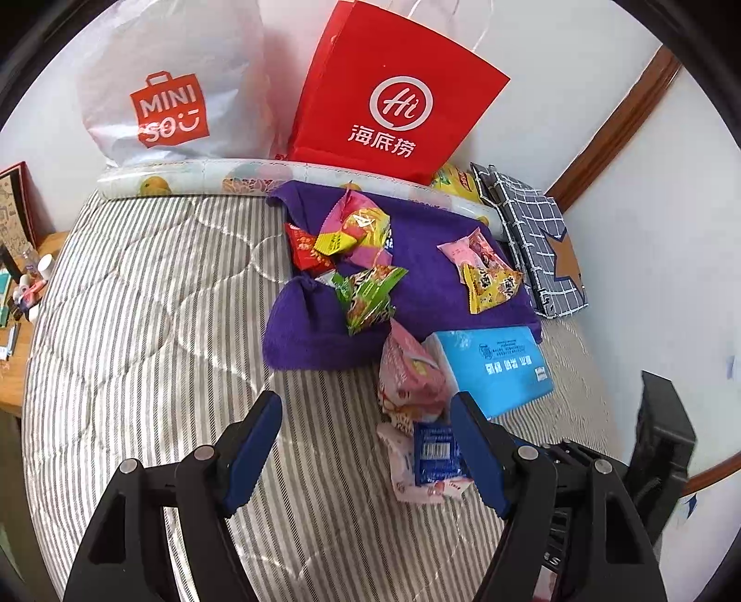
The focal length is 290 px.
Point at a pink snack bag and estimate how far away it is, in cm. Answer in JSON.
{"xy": [412, 387], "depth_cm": 19.2}
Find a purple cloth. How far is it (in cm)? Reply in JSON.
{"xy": [307, 335], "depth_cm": 21.1}
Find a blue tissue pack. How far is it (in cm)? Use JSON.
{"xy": [500, 366], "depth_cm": 24.2}
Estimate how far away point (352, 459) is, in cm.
21.2
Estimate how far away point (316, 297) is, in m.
0.270
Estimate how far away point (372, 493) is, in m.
0.200
